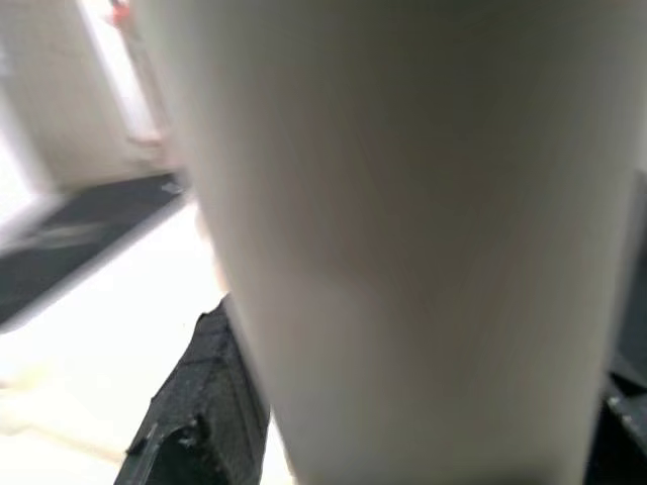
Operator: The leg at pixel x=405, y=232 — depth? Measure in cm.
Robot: 4.3 cm
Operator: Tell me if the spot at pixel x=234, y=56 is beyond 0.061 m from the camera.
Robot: no
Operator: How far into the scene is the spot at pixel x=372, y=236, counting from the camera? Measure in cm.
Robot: 4.4 cm
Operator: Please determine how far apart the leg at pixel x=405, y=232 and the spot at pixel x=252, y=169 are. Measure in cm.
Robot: 1.8 cm
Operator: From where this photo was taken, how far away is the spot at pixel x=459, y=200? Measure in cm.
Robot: 4.1 cm
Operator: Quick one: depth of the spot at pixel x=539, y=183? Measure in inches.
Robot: 1.6 in
